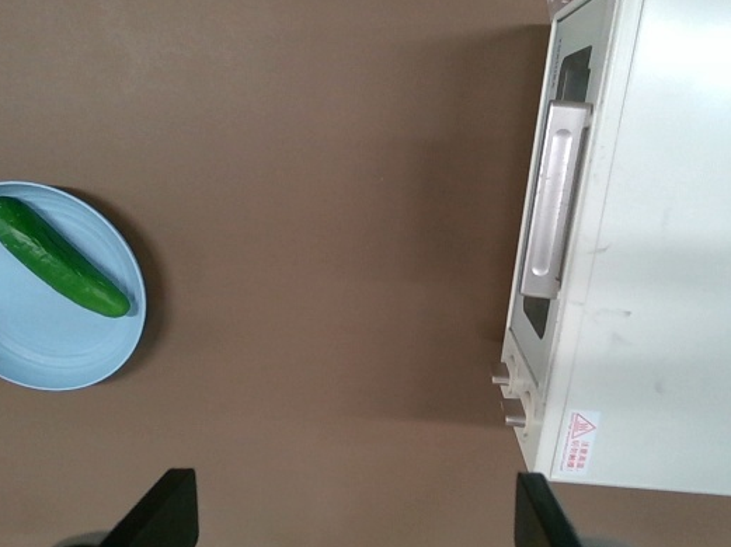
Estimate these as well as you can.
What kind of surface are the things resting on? They are on a plain, smooth brown surface.
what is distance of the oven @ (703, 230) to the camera 336 millimeters
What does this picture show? It shows a green cucumber on a light blue plate across from a closed white oven, seen from above.
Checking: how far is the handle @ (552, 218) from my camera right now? 359 millimeters
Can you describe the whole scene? A light blue plate holding a green cucumber is partly in view on the left, and a white oven with its door shut stands on the right. Between them is a bare stretch of brown surface. Two dark gripper fingers show at the bottom edge.
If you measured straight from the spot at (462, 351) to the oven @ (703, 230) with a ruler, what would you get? 302 millimeters
